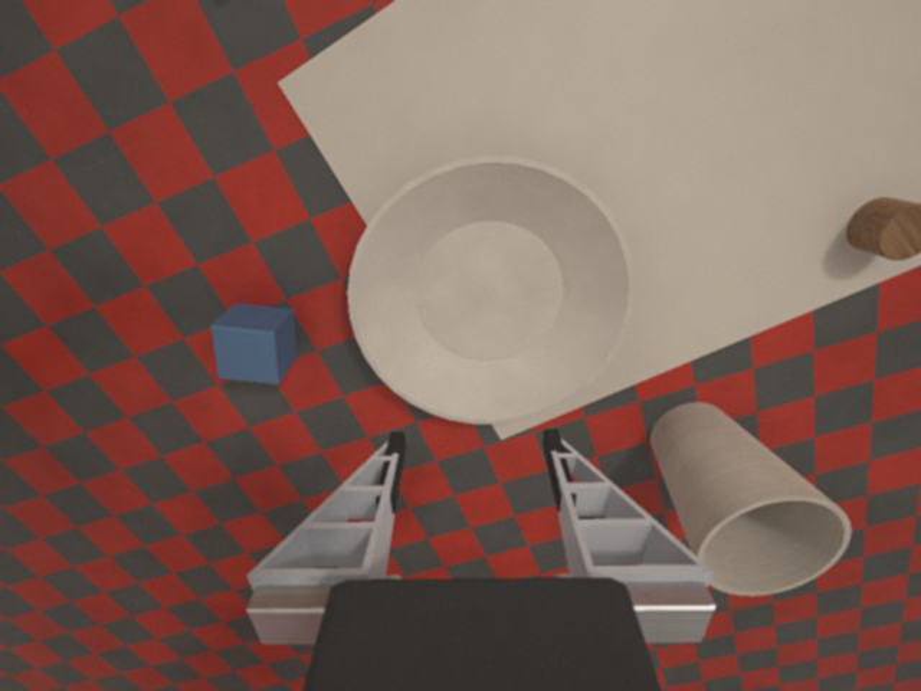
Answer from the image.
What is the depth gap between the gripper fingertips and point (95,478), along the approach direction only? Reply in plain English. Moving straight along its axis, the tool tip reaches the level of point (95,478) after 11.8 cm.
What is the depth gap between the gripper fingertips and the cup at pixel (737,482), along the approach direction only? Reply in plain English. Moving straight along its axis, the tool tip reaches the level of the cup at pixel (737,482) after 4.7 cm.
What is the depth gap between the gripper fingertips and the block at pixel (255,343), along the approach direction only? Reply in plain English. Moving straight along its axis, the tool tip reaches the level of the block at pixel (255,343) after 9.0 cm.
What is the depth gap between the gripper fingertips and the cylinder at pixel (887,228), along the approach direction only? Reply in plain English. Moving straight along its axis, the tool tip reaches the level of the cylinder at pixel (887,228) after 10.6 cm.
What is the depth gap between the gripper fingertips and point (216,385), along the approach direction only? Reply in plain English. Moving straight along its axis, the tool tip reaches the level of point (216,385) after 12.2 cm.
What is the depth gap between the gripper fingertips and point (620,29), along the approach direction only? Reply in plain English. Moving straight along its axis, the tool tip reaches the level of point (620,29) after 13.0 cm.
